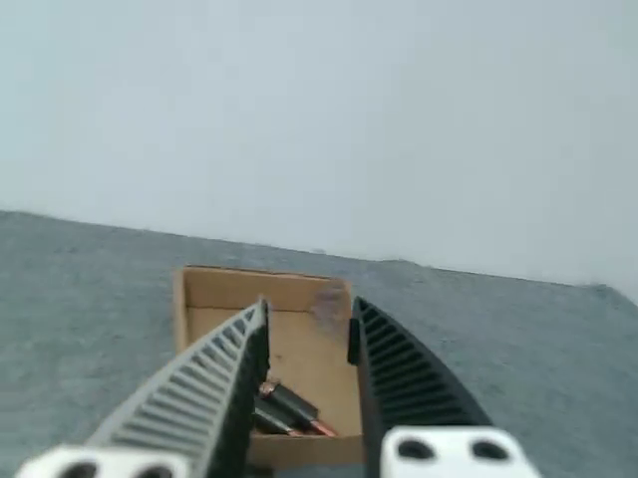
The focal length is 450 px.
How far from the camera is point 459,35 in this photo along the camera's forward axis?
16.64 inches

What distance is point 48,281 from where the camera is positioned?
0.36m

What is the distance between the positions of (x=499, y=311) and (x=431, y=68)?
0.28 metres

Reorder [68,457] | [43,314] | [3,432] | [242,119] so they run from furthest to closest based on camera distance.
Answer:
[242,119] > [43,314] > [3,432] > [68,457]

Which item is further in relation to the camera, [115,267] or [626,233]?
[626,233]

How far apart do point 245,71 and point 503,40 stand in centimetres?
25.0

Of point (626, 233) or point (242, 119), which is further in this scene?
point (626, 233)

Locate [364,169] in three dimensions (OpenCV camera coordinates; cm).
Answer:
(5.1, -7.7, 48.2)

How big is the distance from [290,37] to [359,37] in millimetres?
62

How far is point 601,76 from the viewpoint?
0.48 meters

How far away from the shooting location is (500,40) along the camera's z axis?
0.43 metres

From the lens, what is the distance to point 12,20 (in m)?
0.33

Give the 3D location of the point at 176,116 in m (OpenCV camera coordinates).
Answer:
(-0.125, -0.112, 0.403)

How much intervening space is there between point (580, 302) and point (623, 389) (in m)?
0.16

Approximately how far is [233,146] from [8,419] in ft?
0.92

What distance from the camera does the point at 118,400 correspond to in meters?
0.29

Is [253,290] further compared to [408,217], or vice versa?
[408,217]

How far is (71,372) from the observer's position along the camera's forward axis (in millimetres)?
294

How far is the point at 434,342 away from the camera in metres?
0.43

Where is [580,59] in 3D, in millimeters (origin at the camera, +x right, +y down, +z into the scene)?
(273, -189, 466)

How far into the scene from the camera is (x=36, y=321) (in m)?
0.32

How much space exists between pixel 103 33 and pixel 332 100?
19.9 cm

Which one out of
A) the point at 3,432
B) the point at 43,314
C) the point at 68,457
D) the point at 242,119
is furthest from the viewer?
the point at 242,119
